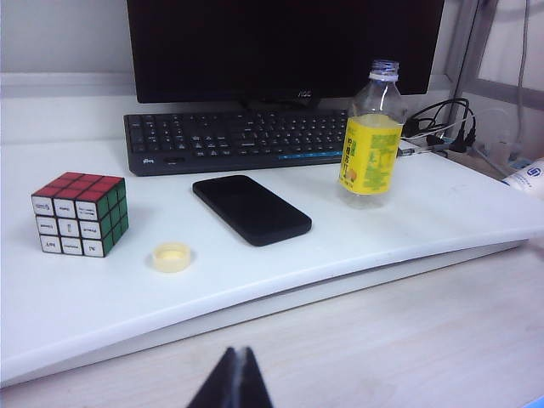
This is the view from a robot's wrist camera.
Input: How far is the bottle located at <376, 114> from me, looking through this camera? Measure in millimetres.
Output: 432 millimetres.
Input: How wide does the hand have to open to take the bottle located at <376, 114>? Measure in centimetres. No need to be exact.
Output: 6 centimetres.
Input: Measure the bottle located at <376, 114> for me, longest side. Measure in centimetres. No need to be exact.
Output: 15 centimetres.
